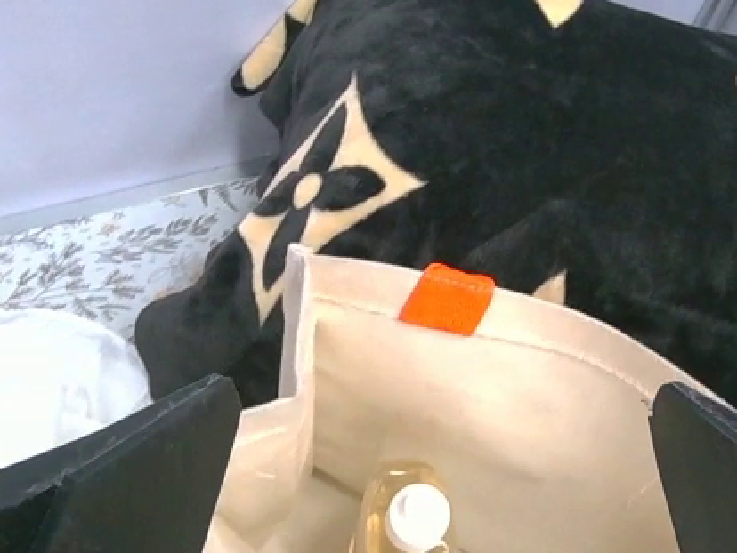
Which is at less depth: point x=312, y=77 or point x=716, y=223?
Point x=716, y=223 is nearer.

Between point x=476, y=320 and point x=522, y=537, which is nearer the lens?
Should be point x=476, y=320.

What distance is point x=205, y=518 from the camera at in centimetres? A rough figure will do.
About 14 centimetres from the camera.

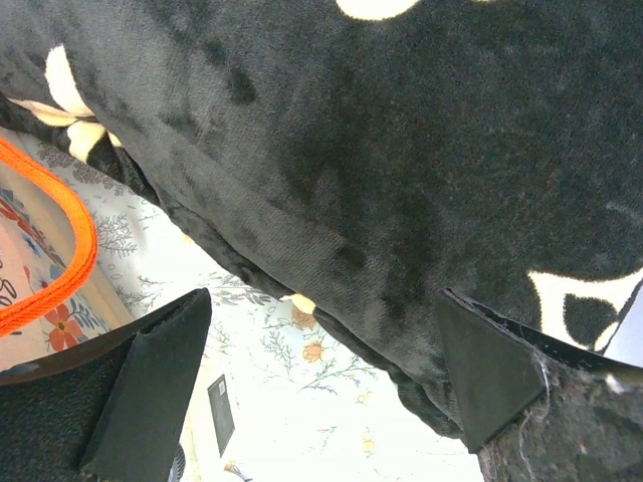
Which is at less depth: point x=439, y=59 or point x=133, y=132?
Point x=439, y=59 is nearer.

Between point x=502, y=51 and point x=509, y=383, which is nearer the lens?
Should be point x=509, y=383.

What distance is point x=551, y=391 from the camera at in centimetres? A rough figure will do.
About 7 centimetres from the camera.

